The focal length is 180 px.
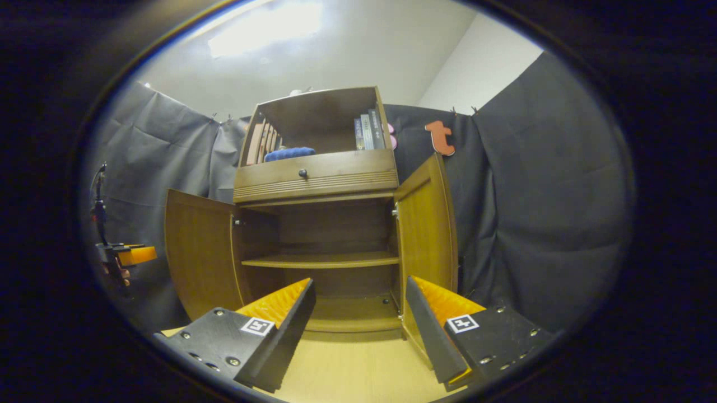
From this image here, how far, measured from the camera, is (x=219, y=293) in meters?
0.345

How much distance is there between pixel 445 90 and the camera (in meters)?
1.382

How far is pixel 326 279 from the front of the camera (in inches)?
33.49

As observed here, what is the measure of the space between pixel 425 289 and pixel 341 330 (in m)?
0.603

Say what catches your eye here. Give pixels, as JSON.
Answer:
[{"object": "pale desk", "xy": [358, 369]}]

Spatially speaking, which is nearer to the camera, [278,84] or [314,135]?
[314,135]

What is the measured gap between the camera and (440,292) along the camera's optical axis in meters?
0.112

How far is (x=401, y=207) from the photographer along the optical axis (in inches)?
18.12

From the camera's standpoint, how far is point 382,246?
0.837 meters

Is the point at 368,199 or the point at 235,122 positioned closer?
the point at 368,199

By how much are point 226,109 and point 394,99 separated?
2.291 meters

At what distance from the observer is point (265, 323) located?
66 mm

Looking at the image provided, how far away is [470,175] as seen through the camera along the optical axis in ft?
3.044

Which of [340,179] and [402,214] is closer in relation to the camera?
[402,214]

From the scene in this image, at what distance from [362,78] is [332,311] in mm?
2438

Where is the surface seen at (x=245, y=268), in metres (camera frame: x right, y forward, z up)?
(-0.396, 0.502, -0.249)

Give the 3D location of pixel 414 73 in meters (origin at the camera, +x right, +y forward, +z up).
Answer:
(0.657, 1.516, 1.786)

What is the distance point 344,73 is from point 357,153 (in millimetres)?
1823
